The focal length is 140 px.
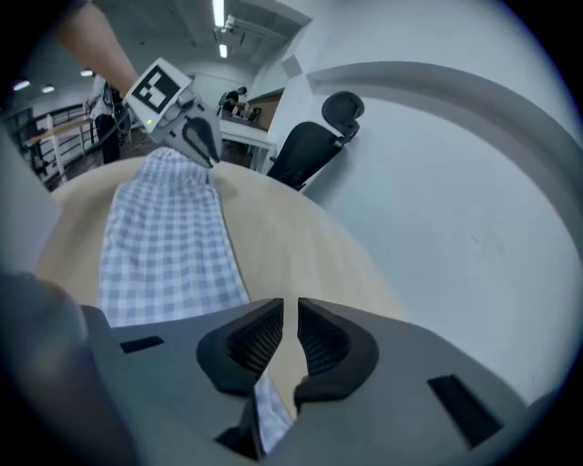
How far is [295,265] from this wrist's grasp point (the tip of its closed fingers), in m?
0.133

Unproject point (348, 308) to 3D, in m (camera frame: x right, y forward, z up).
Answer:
(0.041, 0.083, -0.054)

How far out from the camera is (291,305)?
0.592ft

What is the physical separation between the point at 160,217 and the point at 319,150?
700 millimetres

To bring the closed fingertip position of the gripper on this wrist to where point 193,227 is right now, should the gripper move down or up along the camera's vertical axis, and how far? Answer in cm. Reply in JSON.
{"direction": "up", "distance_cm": 5.8}

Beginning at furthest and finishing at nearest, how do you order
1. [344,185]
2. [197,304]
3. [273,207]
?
[344,185] > [273,207] > [197,304]

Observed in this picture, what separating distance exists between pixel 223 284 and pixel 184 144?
0.765 feet

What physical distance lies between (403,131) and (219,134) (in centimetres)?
75.6

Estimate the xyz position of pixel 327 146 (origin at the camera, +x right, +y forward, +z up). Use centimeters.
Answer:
(19.6, 62.7, 42.9)

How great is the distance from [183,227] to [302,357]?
254 millimetres

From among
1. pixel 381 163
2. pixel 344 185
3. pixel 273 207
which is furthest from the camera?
pixel 344 185

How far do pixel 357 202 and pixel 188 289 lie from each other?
777 millimetres

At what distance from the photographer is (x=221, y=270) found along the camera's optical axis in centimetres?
17.5

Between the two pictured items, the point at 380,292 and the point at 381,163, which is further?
the point at 381,163

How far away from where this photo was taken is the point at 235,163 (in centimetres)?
237.5

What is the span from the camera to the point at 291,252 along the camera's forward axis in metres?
0.256

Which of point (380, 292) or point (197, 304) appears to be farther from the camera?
point (380, 292)

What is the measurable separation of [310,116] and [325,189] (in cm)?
78.9

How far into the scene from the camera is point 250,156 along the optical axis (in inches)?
117.40

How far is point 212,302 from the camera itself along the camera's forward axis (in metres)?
0.141

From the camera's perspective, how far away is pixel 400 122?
45.2cm

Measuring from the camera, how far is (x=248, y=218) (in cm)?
27.5

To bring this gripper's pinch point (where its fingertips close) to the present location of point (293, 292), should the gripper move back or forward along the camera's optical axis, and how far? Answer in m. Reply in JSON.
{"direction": "forward", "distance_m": 0.090}

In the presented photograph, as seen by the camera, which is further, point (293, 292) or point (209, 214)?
point (209, 214)

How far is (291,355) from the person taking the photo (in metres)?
0.130

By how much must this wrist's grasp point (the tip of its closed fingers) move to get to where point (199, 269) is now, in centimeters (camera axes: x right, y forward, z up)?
(-11.1, 5.5, 0.1)

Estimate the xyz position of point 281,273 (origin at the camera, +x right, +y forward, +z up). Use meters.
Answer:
(-0.011, 0.214, -0.069)
